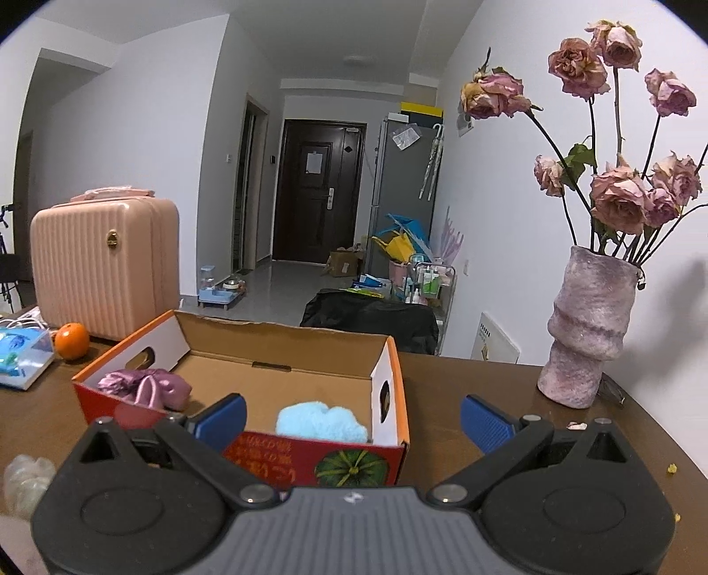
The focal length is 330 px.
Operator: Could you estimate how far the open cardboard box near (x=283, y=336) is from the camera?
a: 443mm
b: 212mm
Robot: a
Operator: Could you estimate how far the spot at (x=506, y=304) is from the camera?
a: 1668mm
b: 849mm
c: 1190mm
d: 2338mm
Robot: c
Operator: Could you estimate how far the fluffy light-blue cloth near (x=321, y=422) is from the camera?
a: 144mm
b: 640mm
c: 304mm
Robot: c
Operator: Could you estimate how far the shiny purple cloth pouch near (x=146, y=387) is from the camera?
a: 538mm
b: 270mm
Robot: b
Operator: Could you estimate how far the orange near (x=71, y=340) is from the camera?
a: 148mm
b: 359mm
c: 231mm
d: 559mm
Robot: b
